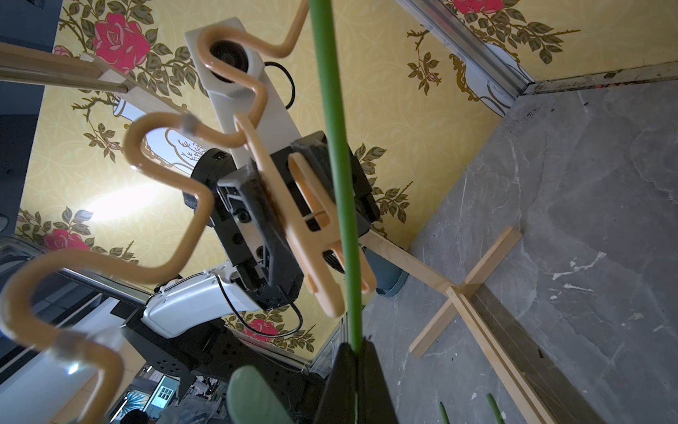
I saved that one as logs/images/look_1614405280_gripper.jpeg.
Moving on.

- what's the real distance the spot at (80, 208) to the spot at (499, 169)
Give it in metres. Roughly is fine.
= 1.06
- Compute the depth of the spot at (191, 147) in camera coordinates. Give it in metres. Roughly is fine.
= 0.65
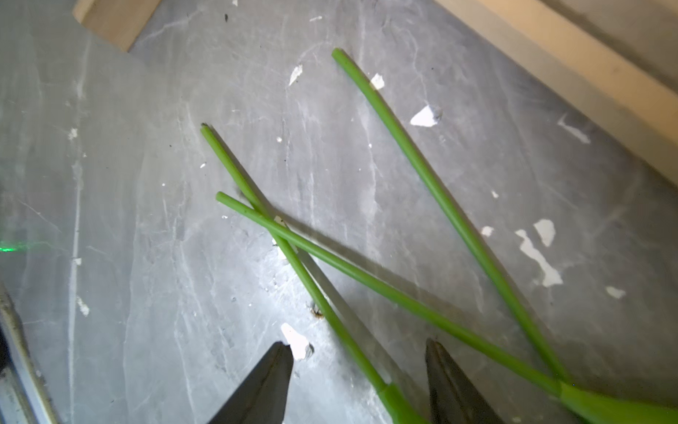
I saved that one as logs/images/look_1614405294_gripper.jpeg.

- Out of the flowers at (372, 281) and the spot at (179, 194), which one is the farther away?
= spot at (179, 194)
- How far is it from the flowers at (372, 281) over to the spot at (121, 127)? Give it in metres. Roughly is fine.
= 0.19
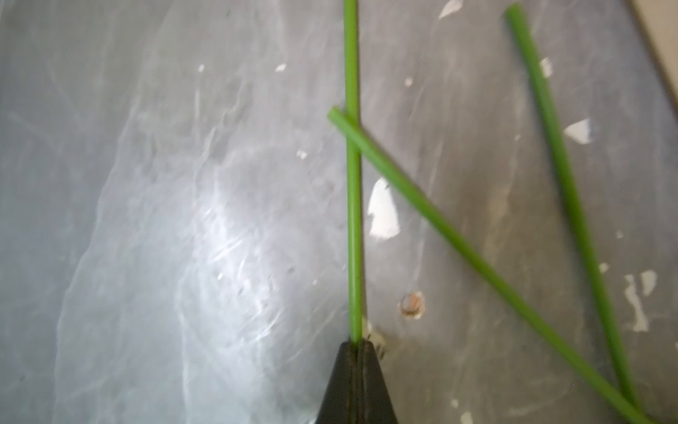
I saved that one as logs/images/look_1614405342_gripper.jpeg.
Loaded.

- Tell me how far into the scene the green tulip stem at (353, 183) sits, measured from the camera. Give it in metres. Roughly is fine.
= 0.10
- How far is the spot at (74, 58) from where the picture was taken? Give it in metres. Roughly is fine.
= 0.10
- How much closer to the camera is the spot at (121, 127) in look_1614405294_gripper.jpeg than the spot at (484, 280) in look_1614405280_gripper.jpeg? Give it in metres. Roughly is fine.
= 0.23
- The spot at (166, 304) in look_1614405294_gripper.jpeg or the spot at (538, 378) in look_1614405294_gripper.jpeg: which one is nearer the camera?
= spot at (538, 378) in look_1614405294_gripper.jpeg
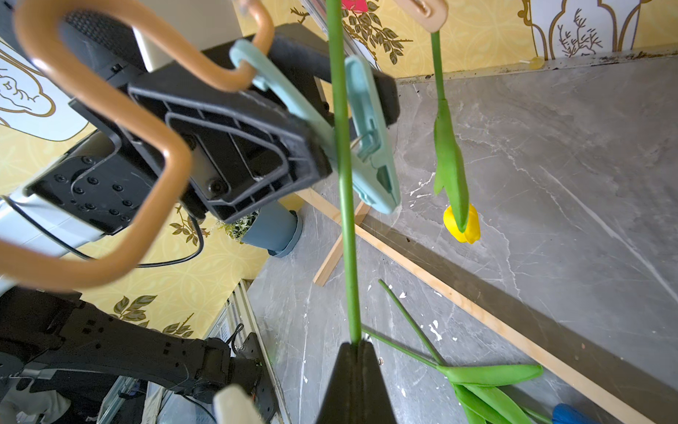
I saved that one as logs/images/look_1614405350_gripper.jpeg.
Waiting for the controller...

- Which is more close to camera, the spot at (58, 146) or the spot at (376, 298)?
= spot at (376, 298)
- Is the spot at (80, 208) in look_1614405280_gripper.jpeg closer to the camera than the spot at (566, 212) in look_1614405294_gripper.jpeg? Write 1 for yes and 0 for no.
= 0
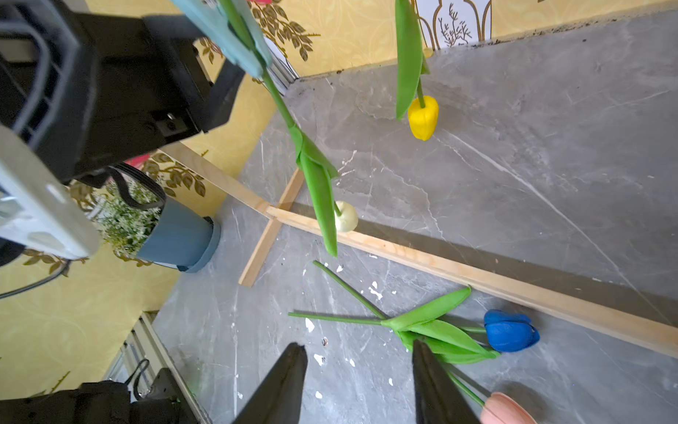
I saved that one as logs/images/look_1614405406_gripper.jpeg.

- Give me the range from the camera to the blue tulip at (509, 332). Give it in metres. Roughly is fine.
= 0.21
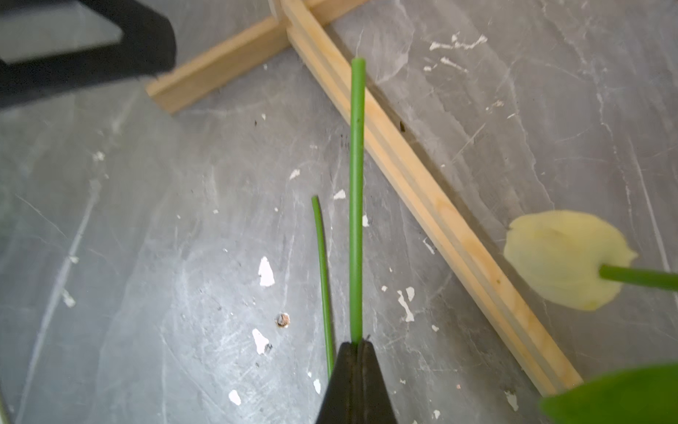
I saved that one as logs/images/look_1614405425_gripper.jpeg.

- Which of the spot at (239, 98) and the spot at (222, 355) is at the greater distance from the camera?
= spot at (239, 98)
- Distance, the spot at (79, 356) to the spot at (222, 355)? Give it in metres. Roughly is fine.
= 0.10
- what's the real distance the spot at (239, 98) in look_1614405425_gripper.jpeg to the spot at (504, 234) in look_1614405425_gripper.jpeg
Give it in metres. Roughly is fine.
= 0.26
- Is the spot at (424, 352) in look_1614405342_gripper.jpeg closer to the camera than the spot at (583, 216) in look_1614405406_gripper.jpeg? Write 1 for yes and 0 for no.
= 1
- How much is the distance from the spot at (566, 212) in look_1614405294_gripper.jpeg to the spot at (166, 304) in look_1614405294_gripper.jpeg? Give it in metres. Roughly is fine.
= 0.20
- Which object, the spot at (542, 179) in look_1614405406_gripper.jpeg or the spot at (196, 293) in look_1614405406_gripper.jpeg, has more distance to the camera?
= spot at (196, 293) in look_1614405406_gripper.jpeg
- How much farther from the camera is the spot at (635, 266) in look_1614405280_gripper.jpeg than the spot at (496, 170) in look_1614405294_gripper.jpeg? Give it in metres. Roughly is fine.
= 0.14
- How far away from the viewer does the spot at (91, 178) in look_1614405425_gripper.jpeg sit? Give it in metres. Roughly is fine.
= 0.22
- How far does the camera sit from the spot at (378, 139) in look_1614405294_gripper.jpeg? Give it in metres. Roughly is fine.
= 0.12
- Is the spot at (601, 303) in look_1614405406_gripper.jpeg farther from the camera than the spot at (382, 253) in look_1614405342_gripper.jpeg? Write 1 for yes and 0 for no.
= 1
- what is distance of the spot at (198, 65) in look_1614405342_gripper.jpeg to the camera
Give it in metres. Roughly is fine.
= 0.10
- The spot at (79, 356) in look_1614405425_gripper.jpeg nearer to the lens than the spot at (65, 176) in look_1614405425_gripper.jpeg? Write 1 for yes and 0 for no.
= 1
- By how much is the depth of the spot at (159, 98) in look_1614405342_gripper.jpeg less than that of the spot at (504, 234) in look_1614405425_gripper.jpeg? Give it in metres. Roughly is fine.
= 0.11
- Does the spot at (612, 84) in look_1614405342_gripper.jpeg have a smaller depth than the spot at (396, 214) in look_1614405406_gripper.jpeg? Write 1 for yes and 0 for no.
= 1
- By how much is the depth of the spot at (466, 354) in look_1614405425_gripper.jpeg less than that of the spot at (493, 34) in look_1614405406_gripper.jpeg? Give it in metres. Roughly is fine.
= 0.26
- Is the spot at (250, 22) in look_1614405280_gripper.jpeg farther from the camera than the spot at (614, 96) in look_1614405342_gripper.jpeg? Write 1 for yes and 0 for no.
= 1
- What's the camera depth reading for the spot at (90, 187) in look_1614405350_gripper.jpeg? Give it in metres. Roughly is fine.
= 0.19
